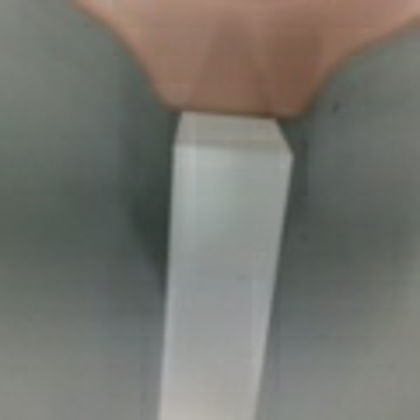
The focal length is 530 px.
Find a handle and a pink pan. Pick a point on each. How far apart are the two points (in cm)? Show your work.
Handle: at (225, 271), depth ≈ 9.2 cm
Pink pan: at (236, 54), depth ≈ 10.1 cm
Difference across the image ≈ 4.0 cm
Depth difference = 10.1 - 9.2 = 0.9 cm
Straight-line distance = √(difference across the image² + depth difference²) = √(4.0² + 0.9²) = 4.1 cm
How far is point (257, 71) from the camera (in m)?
0.102
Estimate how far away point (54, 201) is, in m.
0.132
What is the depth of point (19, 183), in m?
0.129
